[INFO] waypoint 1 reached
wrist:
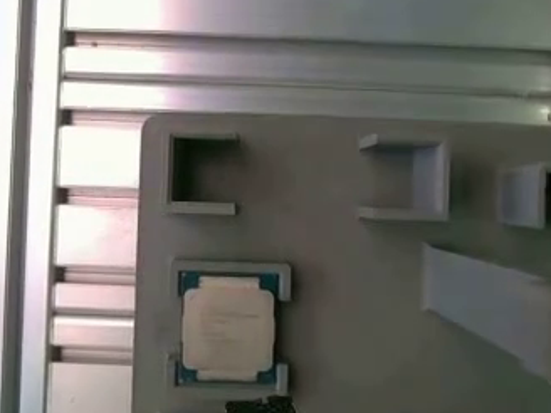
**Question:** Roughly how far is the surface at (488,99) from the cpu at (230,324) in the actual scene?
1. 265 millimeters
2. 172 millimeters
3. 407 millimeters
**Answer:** 2

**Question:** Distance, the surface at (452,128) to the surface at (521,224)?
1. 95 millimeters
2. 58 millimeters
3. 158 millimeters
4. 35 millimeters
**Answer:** 2

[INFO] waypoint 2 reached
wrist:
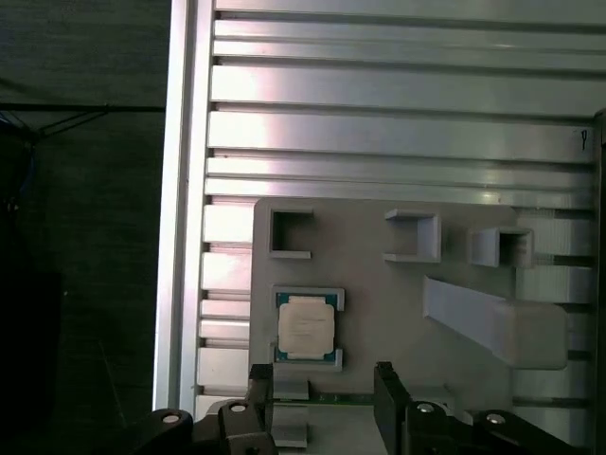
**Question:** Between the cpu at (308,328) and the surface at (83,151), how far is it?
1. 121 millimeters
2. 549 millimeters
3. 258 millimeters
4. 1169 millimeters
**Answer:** 4

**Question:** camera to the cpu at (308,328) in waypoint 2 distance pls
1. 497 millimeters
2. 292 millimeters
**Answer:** 2

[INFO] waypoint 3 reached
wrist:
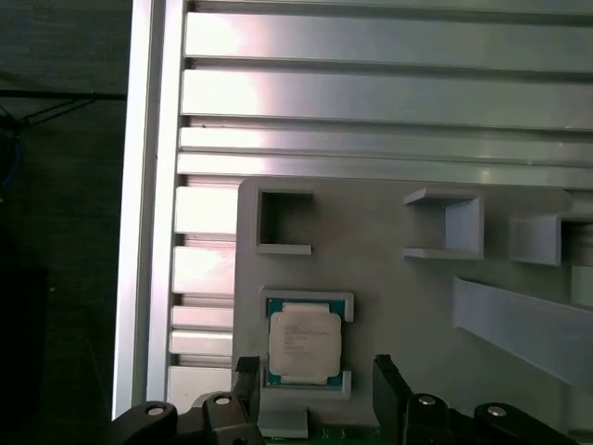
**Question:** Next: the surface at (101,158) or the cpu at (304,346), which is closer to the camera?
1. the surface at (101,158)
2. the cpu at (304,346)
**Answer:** 2

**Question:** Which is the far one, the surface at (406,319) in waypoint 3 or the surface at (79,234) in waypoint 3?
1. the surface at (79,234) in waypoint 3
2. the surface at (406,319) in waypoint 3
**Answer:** 1

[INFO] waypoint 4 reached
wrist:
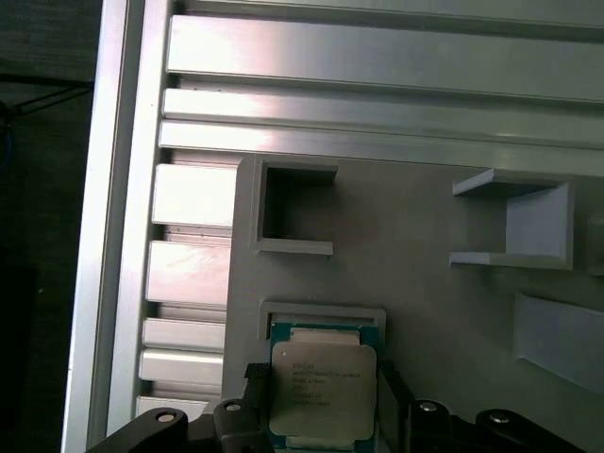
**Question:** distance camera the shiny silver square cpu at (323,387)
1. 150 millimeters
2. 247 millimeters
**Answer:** 1

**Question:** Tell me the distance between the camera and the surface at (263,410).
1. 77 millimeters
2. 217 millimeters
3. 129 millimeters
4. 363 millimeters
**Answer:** 3

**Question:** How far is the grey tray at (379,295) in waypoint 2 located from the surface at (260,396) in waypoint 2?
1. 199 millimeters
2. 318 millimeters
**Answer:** 1

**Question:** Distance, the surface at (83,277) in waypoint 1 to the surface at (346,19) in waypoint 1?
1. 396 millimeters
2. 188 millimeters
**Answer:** 2

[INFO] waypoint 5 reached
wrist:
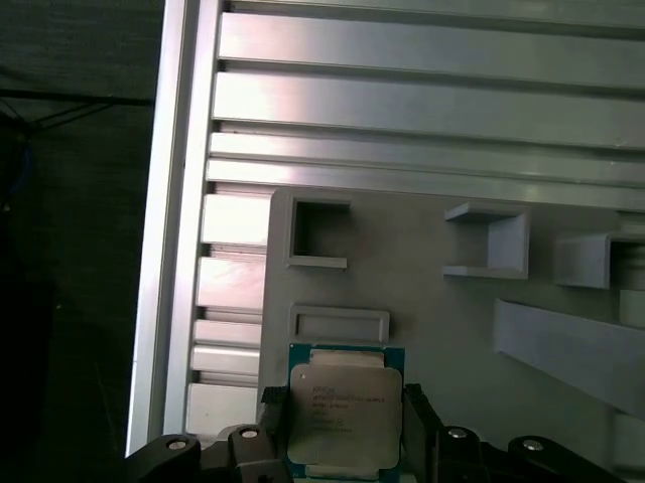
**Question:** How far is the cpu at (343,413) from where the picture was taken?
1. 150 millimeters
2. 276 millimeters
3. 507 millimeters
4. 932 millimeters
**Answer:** 1

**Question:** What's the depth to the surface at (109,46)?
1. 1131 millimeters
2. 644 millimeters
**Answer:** 1

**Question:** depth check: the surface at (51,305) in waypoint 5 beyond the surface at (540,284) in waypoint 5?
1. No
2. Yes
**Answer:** 2

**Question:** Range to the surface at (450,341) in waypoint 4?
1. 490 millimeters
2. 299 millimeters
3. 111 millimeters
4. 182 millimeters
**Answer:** 4

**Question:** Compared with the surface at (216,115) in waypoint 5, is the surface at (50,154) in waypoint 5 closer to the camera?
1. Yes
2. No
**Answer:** 2

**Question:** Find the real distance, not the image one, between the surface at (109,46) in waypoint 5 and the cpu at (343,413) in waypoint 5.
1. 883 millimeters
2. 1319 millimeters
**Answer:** 2

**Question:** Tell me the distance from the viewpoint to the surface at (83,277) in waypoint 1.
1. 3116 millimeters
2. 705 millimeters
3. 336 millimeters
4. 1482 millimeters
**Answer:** 3

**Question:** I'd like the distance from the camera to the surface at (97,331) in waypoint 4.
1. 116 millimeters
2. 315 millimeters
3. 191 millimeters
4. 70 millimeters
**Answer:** 3

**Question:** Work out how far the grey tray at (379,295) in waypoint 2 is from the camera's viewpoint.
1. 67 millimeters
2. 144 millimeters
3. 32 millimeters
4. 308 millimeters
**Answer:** 4

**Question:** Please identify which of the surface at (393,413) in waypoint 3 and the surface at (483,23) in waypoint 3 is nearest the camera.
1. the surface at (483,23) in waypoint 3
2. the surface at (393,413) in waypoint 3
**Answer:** 2

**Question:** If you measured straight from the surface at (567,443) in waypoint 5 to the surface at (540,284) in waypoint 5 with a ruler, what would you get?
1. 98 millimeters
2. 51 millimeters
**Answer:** 1

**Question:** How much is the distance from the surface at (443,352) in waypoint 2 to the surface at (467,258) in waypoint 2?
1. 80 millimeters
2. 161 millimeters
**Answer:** 1

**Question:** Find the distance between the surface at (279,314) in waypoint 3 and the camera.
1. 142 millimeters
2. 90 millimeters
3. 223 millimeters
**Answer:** 3

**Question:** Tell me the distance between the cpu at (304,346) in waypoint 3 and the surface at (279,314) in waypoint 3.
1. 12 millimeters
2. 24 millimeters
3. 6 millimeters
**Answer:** 2

